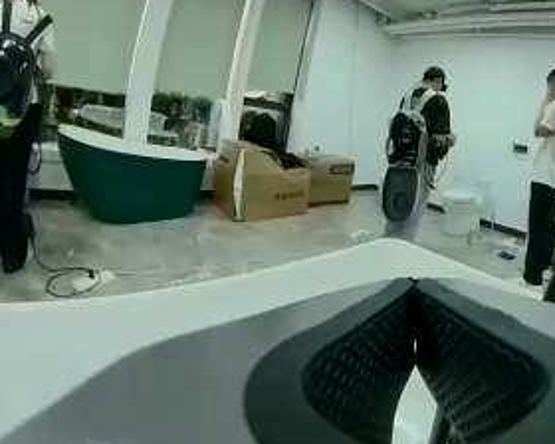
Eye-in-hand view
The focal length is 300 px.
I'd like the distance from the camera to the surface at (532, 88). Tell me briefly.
Roughly 2.20 meters.
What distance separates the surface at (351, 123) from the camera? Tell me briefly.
The depth is 3.87 meters.
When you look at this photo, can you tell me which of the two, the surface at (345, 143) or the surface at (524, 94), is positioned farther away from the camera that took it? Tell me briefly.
It would be the surface at (345, 143).
